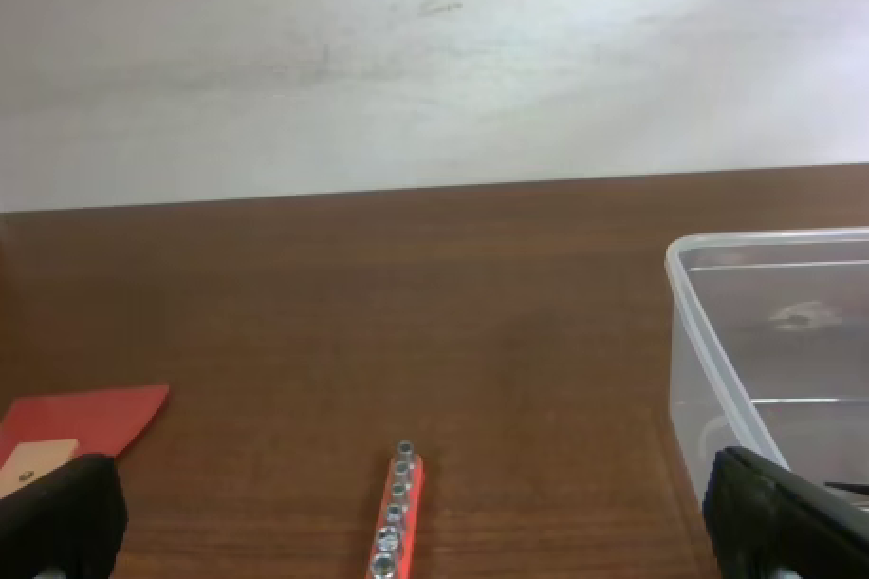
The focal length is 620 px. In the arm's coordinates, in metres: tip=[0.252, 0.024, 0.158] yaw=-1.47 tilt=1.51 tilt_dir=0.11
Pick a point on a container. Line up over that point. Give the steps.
Container: pixel (849, 340)
Spot straight below the gripper: below the picture
Gap right in the picture ≈ 0.211 m
Gap up in the picture ≈ 0.189 m
Picture right, in the arm's axes = (cos(yaw), sin(yaw)) = (cos(-1.47), sin(-1.47)) = (0.101, -0.995)
Picture up, in the arm's axes = (-sin(yaw), cos(yaw)) = (0.995, 0.101)
Move = gap right × picture right + gap up × picture up = 0.211 × (0.101, -0.995) + 0.189 × (0.995, 0.101) = (0.209, -0.191) m
New position = tip + move = (0.252, 0.024) + (0.209, -0.191) = (0.461, -0.167) m
Distance to move = √(0.209² + (-0.191)²) = 0.283 m
Lined up before the move (within 0.02 m)? 0.283 ≥ 0.02, so no
